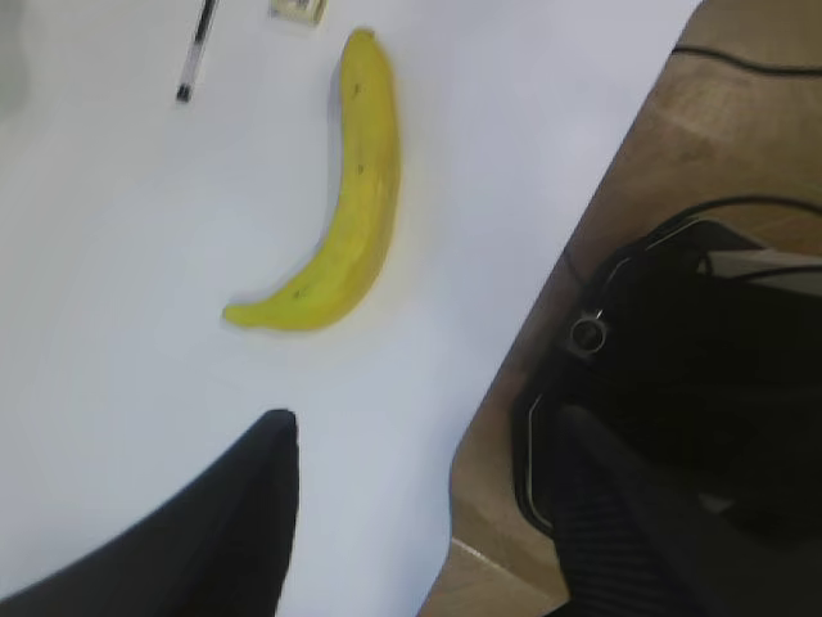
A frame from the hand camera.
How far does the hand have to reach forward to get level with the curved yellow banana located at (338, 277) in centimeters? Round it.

24 cm

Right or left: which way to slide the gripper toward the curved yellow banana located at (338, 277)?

left

